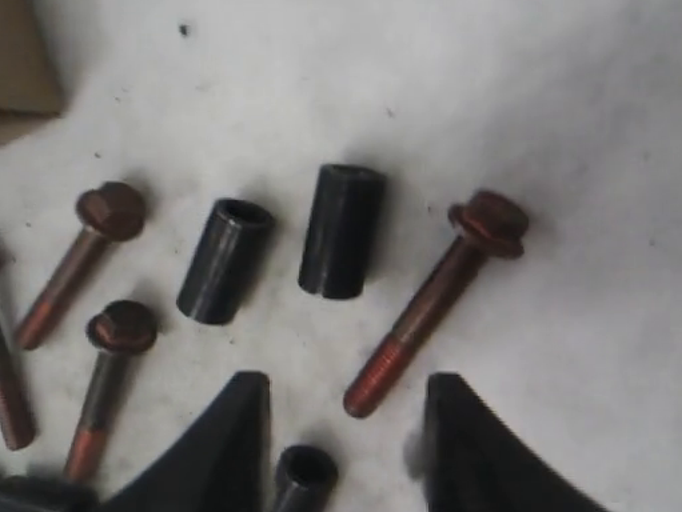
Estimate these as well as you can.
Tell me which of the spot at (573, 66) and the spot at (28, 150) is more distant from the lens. It would be the spot at (28, 150).
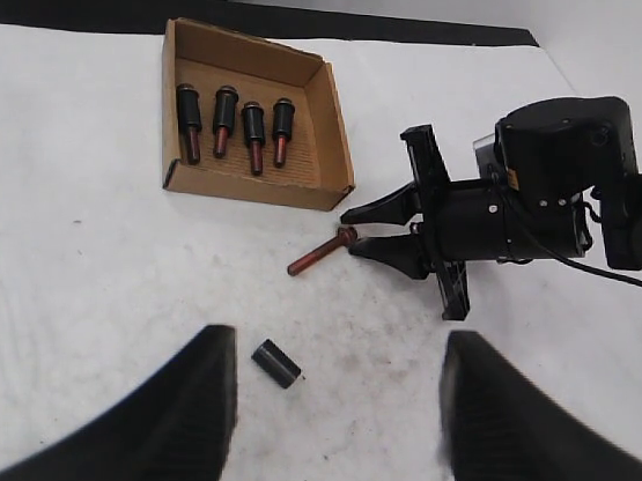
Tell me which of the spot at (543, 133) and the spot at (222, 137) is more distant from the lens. It would be the spot at (222, 137).
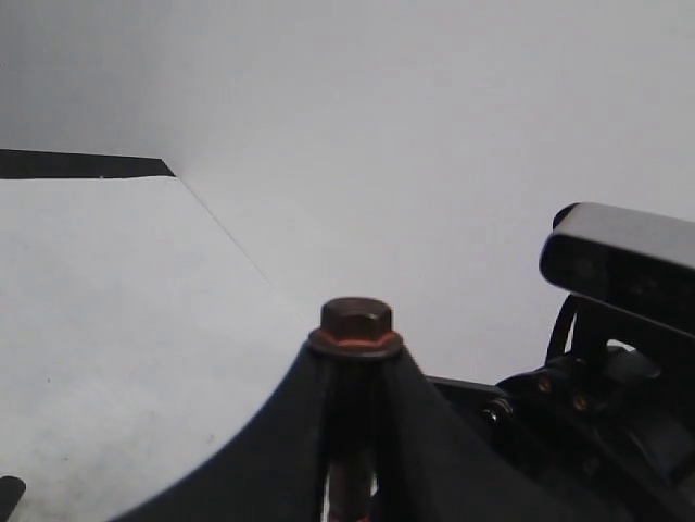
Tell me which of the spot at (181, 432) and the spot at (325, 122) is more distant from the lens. It would be the spot at (325, 122).
